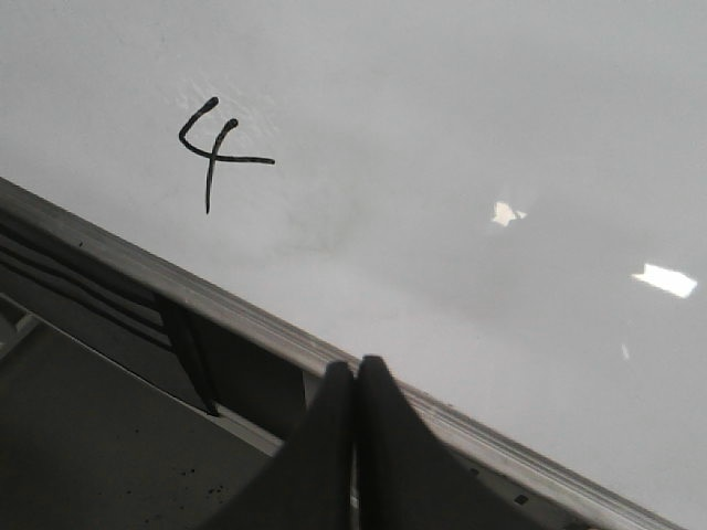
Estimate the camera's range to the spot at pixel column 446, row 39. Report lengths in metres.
0.253

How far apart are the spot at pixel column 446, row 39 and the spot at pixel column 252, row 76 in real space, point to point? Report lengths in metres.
0.106

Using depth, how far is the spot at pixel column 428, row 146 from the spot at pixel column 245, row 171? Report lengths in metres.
0.104

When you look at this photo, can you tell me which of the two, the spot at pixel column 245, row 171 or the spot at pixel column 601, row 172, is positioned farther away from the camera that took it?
spot at pixel column 245, row 171

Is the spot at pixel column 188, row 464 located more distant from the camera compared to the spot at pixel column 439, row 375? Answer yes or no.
Yes

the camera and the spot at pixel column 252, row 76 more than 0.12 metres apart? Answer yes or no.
Yes

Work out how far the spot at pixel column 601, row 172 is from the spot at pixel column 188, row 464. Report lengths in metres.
1.038

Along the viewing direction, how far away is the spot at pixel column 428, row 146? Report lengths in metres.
0.265

